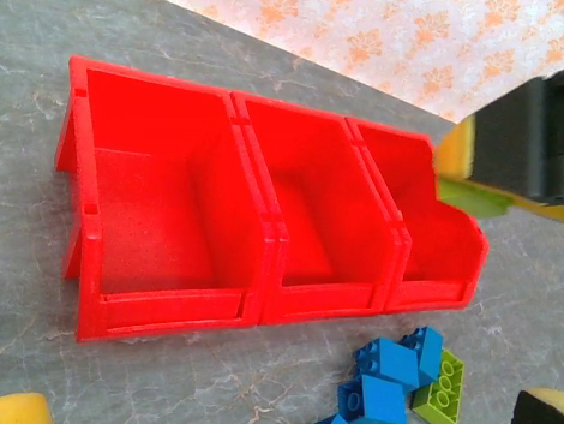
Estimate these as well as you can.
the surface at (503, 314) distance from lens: 54 cm
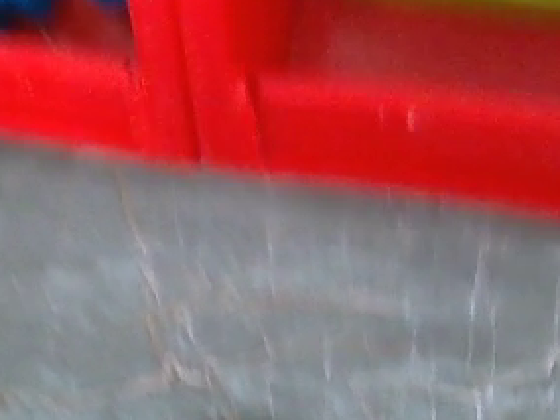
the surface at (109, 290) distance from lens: 23 cm
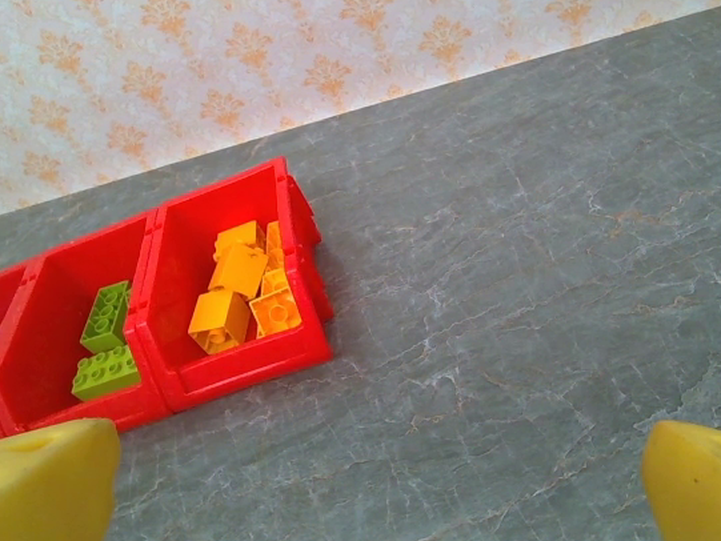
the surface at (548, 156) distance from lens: 45 cm
